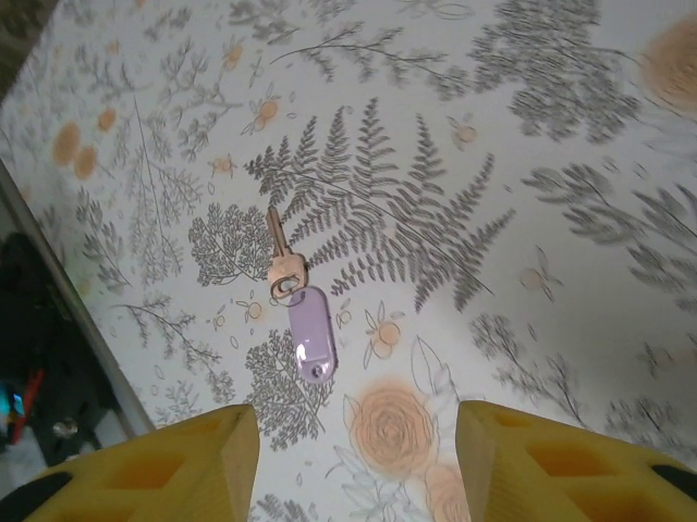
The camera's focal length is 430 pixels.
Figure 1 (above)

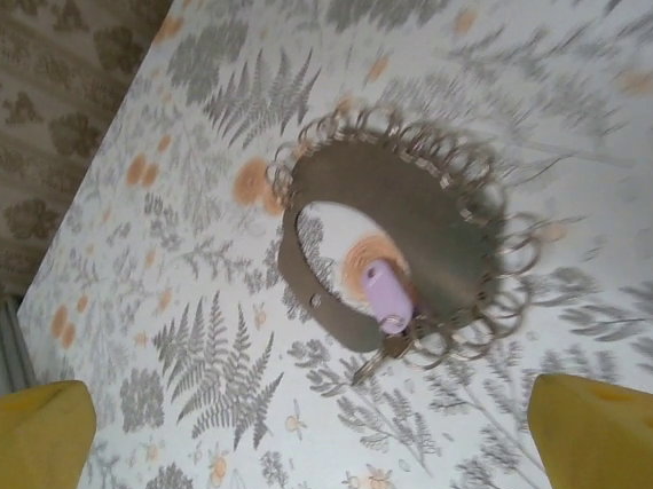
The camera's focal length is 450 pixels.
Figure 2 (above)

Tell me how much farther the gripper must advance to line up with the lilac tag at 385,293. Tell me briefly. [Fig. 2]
Something like 14.0cm.

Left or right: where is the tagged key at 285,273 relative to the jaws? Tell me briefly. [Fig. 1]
left

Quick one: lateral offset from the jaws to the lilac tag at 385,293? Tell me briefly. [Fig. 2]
About 4.4cm right.

